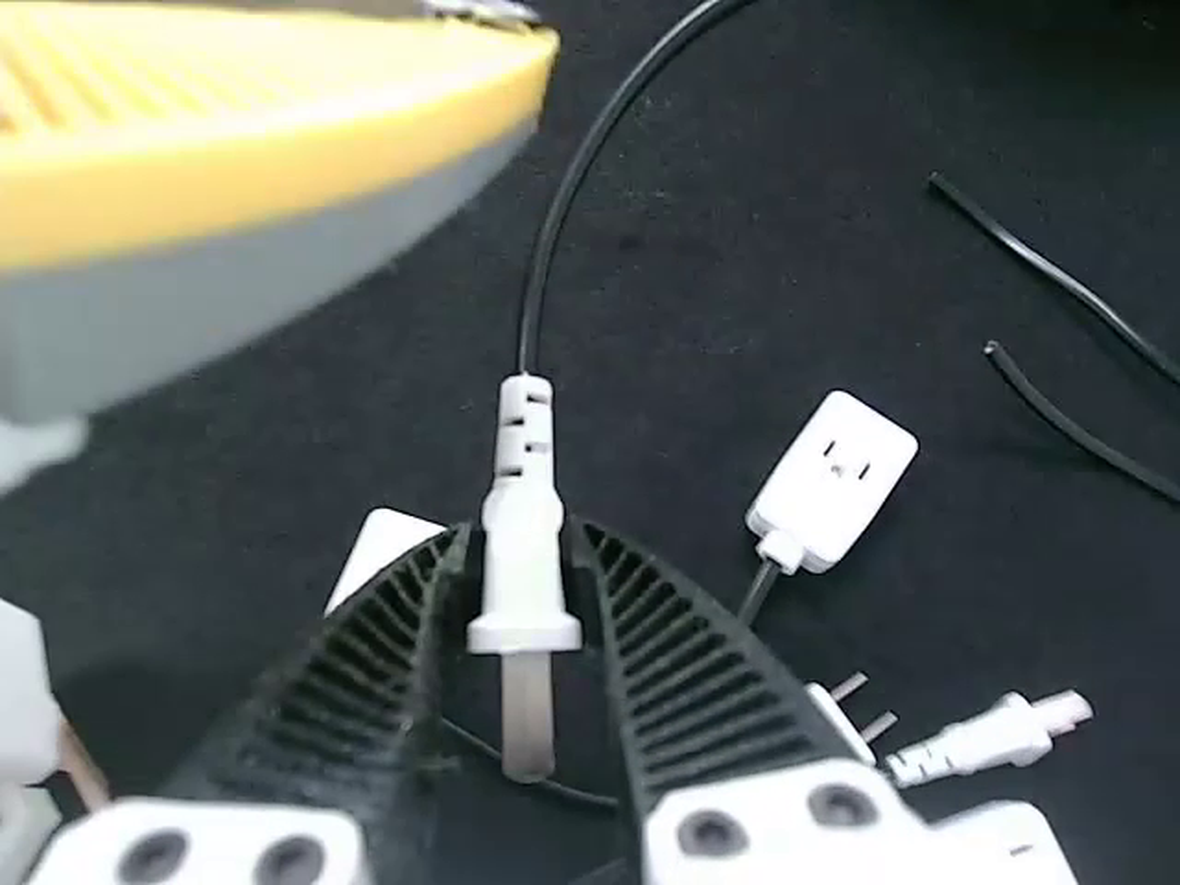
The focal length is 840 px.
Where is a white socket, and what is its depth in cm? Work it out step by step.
Location: (834, 476)
Endpoints: (781, 461), (871, 521)
Size in the image = sqrt((871 - 781)^2 + (521 - 461)^2) = 108 px
Actual size ≈ 3.0 cm
Distance from the camera = focal length * actual size / size in the image = 840 * 3.0 / 108 = 23.3 cm
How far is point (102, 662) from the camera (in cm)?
22.4
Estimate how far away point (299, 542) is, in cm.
24.3
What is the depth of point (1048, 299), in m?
0.302
